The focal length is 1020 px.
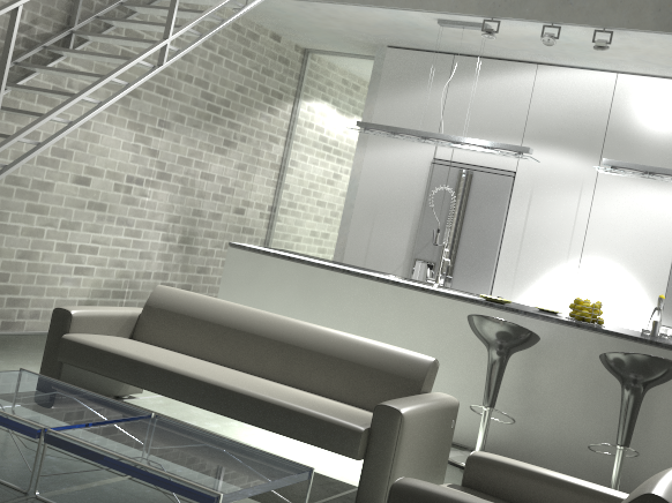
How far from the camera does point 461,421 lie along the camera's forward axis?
697 cm

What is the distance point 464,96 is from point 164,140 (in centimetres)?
268

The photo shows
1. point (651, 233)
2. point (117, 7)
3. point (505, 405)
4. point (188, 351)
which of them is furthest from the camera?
point (651, 233)

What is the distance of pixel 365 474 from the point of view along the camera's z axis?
472 cm

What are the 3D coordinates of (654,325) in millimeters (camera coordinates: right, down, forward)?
(2120, 490, 7038)

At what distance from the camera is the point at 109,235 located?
8248mm

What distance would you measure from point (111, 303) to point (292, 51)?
3.40 metres

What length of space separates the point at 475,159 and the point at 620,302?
1.72m

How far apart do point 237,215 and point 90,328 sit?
4419 millimetres

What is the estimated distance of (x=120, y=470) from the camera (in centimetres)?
383

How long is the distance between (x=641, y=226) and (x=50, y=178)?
15.4 ft

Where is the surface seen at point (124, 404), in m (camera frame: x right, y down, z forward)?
(-0.98, 0.71, 4.76)

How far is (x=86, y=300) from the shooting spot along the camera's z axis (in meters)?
8.15

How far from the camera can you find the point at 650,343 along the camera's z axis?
256 inches

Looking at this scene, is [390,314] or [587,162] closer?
[390,314]

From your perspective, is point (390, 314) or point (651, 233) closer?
point (390, 314)

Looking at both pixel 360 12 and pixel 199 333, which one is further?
pixel 360 12

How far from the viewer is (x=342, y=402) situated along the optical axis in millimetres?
5424

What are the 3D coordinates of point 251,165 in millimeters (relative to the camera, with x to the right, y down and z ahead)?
(-837, -848, 10031)

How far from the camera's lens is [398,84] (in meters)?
9.37

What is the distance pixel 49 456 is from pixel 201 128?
16.2ft

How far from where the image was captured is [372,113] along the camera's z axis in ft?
31.0

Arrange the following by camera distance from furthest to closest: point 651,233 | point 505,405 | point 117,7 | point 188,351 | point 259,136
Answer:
1. point 259,136
2. point 651,233
3. point 117,7
4. point 505,405
5. point 188,351
